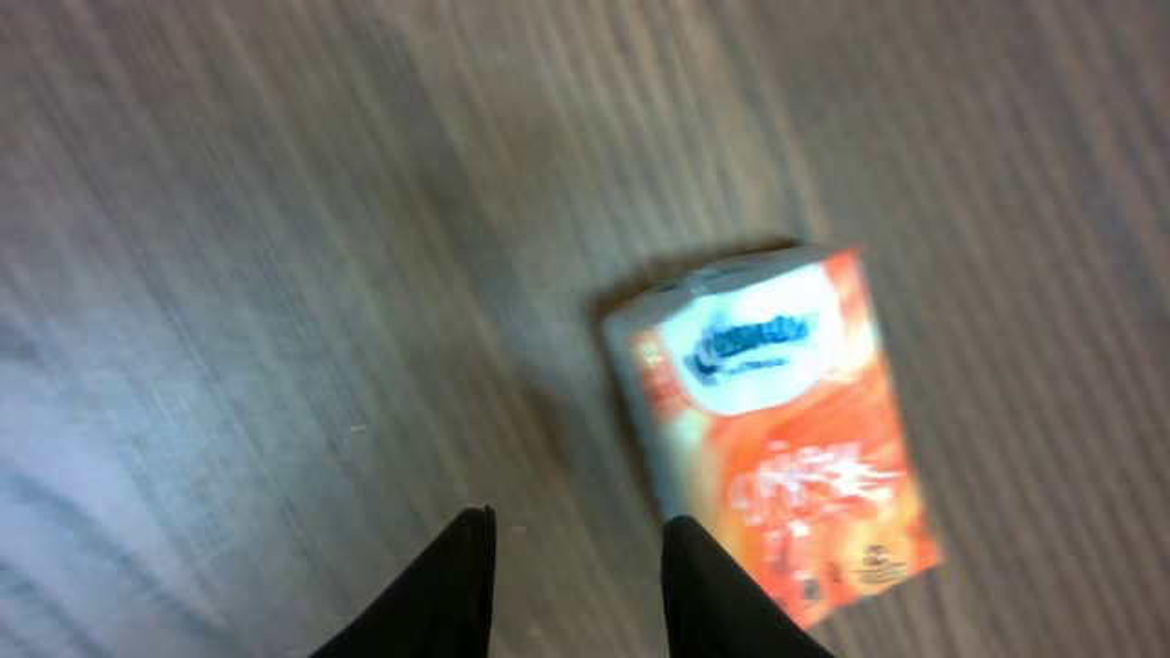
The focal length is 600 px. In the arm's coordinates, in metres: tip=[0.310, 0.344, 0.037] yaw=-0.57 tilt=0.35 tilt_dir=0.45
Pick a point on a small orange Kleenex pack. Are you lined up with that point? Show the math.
Small orange Kleenex pack: at (744, 346)
Going straight down, the gripper lands at: (545, 453)
Error right in the image ~ 0.034 m
Error up in the image ~ 0.028 m
Image right, in the arm's axes = (cos(yaw), sin(yaw)) = (cos(-0.57), sin(-0.57)) = (0.842, -0.540)
Image up, in the arm's axes = (-sin(yaw), cos(yaw)) = (0.540, 0.842)
Move = error right * image right + error up * image up = 0.034 * (0.842, -0.540) + 0.028 * (0.540, 0.842) = (0.044, 0.005) m
Goal = tip + move = (0.310, 0.344) + (0.044, 0.005) = (0.354, 0.349) m
Distance to move = sqrt(0.044**2 + 0.005**2) = 0.044 m
Lined up (within 0.02 m)? 0.044 >= 0.02, so no
